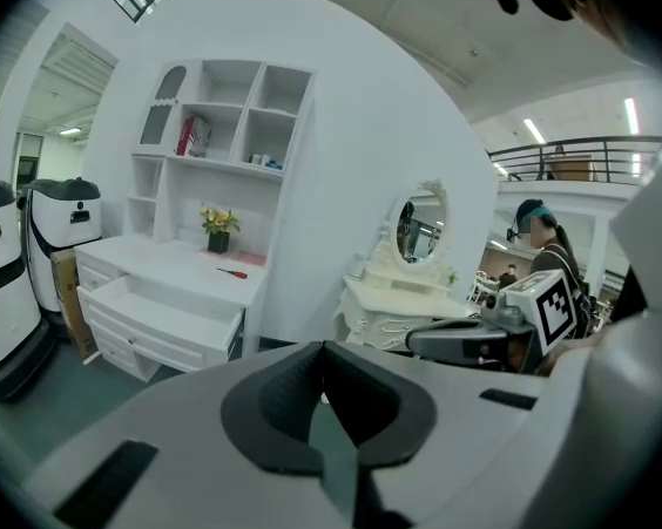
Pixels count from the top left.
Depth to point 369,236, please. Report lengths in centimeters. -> 125.7 cm from the camera.
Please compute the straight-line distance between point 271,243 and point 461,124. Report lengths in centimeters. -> My estimate is 190.6 cm.
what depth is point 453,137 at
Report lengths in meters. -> It's about 1.153 m away.
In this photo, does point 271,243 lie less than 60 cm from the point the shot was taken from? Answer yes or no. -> No.
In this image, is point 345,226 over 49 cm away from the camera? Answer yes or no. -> Yes.
